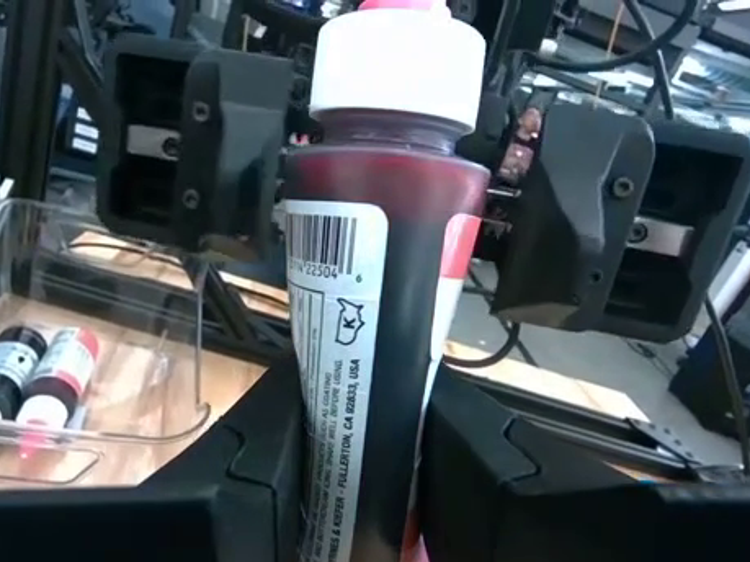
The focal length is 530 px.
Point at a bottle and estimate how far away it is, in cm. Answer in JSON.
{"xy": [384, 195], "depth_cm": 7.6}
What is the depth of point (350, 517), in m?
0.085
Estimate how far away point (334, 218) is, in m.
0.079
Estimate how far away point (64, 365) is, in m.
0.365
